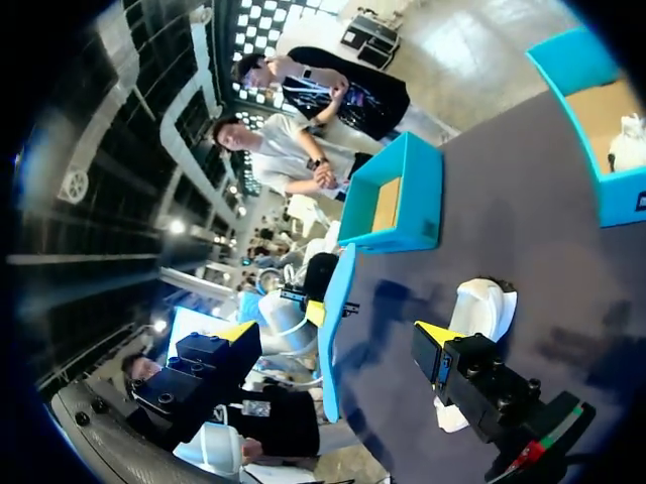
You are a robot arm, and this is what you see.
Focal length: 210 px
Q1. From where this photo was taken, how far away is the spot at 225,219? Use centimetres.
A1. 658.2 centimetres

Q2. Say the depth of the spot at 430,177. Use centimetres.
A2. 50.8 centimetres

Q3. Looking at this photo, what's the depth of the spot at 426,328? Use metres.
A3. 0.099 metres

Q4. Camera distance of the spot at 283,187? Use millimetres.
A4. 1252 millimetres

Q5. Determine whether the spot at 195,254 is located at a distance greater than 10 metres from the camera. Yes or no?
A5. No

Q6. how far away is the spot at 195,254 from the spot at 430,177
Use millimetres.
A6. 7400 millimetres

